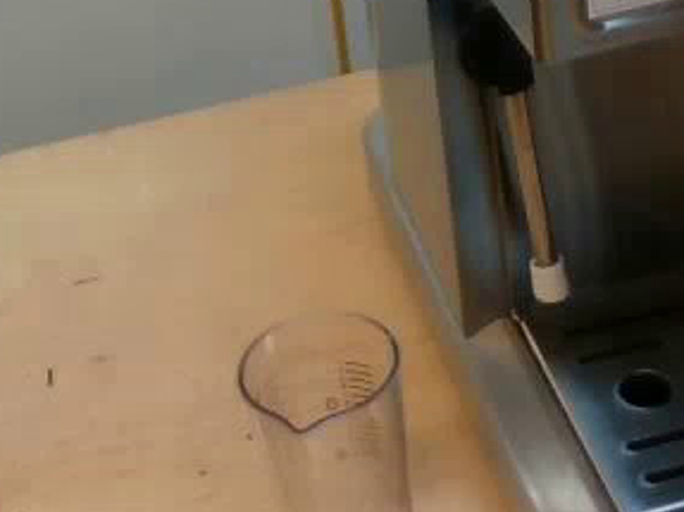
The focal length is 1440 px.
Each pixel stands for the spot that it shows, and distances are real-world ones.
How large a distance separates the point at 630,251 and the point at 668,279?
20mm

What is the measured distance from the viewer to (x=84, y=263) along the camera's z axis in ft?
2.33

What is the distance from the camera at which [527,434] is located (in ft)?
1.65

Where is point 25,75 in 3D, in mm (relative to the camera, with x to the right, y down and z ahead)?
(-278, -159, 1266)

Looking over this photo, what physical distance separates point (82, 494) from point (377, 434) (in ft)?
0.58

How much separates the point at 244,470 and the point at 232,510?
0.068 ft

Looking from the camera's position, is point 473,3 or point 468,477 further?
point 468,477

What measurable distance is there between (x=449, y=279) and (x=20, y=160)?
1.094 ft

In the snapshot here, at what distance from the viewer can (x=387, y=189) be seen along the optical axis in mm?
644

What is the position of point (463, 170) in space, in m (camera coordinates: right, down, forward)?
(0.043, -0.031, 0.514)

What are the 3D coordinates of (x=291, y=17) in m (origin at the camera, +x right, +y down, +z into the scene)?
(-0.045, -0.215, 1.291)

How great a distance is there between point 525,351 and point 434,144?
0.08m

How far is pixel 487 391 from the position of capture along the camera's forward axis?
0.52 meters

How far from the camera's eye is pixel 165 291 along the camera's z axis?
683mm

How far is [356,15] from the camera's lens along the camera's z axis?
130.5 centimetres

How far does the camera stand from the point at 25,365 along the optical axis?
0.65 m

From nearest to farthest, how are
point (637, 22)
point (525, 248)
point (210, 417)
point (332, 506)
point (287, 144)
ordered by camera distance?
point (637, 22), point (332, 506), point (525, 248), point (210, 417), point (287, 144)

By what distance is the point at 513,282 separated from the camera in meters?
0.54

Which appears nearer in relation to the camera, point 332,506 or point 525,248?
point 332,506

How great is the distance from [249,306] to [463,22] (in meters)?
0.22

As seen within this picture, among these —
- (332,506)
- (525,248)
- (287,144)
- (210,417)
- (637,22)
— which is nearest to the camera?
(637,22)

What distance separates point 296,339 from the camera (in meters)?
0.47
